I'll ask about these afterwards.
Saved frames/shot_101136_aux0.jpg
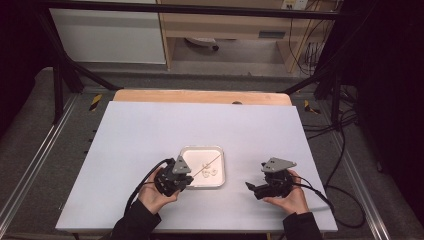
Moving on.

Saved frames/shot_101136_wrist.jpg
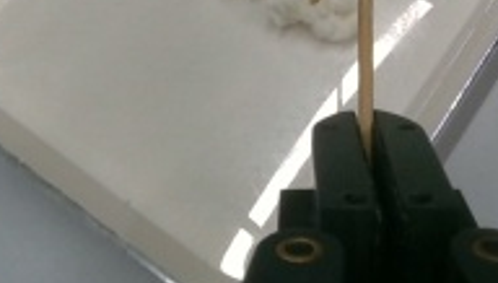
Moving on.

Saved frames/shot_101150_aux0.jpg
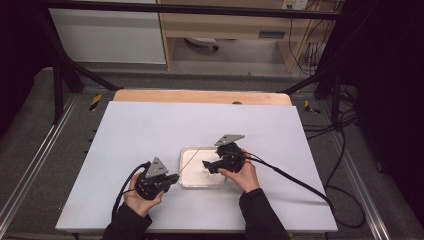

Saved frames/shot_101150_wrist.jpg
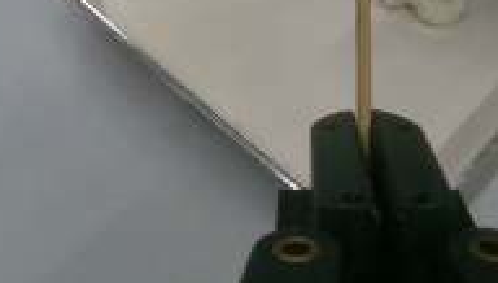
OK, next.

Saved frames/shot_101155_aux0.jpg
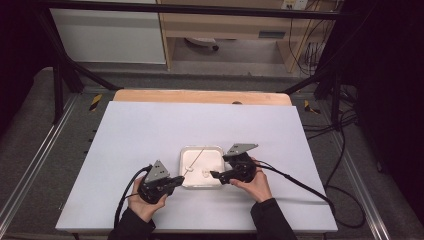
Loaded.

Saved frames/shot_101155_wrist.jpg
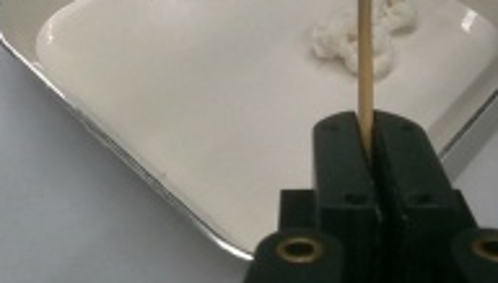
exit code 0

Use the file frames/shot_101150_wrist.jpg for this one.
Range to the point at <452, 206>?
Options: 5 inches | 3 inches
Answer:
3 inches
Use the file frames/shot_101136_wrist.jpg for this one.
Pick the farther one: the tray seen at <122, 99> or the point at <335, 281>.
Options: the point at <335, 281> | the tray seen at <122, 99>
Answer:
the tray seen at <122, 99>
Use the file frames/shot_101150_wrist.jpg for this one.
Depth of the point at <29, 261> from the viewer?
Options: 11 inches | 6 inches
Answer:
6 inches
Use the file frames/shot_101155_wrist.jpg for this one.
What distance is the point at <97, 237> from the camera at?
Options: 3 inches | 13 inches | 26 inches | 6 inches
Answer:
6 inches
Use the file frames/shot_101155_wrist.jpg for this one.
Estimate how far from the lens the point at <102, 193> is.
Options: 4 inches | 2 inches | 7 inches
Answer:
7 inches
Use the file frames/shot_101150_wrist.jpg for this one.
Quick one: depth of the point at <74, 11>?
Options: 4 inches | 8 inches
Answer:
8 inches
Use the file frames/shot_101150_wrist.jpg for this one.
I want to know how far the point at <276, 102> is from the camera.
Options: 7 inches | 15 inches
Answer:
7 inches
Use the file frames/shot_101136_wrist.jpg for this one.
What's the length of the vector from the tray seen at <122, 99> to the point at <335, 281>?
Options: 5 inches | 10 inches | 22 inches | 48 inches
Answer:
5 inches
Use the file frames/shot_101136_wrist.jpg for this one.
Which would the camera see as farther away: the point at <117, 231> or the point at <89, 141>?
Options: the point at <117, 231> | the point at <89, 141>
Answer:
the point at <89, 141>
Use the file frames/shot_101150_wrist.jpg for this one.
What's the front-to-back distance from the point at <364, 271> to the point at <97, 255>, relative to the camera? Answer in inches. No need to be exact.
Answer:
3 inches
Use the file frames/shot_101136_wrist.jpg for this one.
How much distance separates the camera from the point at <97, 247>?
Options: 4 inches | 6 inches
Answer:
6 inches
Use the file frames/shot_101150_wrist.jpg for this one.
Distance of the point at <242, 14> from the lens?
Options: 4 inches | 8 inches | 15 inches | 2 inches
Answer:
8 inches
